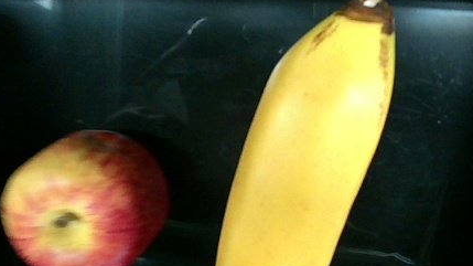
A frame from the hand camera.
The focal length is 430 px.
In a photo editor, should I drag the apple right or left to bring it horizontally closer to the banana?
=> right
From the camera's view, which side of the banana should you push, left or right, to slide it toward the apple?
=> right
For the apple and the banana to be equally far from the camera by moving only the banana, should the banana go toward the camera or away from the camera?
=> away from the camera
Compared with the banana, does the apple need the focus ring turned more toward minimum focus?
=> no
